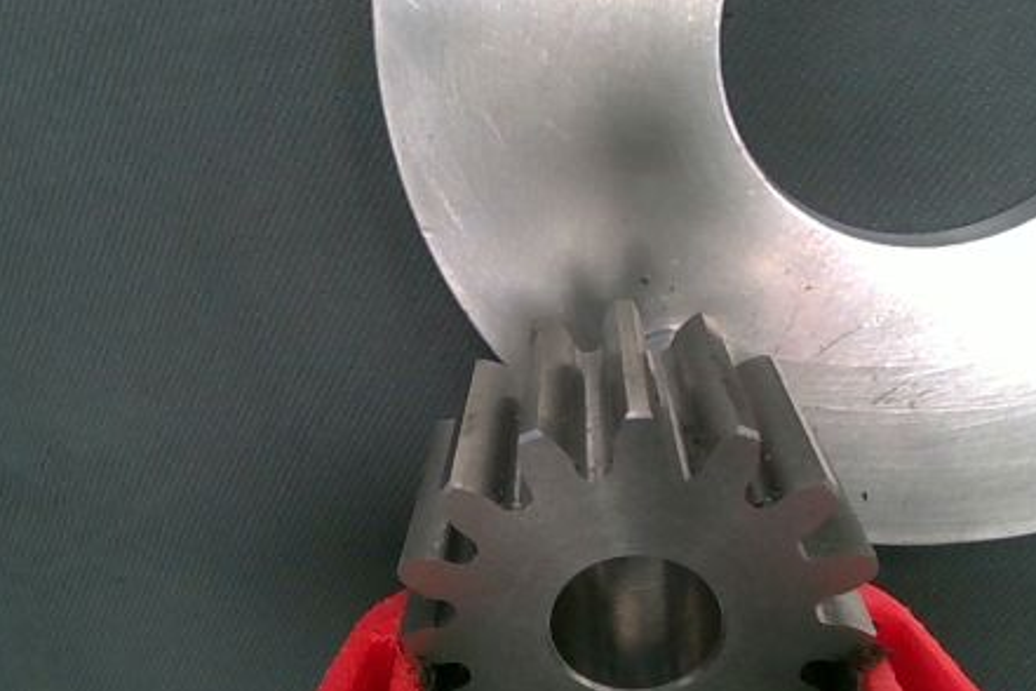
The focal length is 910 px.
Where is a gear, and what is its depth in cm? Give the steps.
Location: (640, 551)
Endpoints: (430, 662), (818, 456)
Size in pixels = √((818 - 430)² + (662 - 456)²) = 439 px
Actual size ≈ 3.8 cm
Depth = focal length · actual size / size in pixels = 910 · 3.8 / 439 = 7.9 cm
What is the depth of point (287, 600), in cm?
15.5
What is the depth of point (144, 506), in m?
0.15
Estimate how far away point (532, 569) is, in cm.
7.7
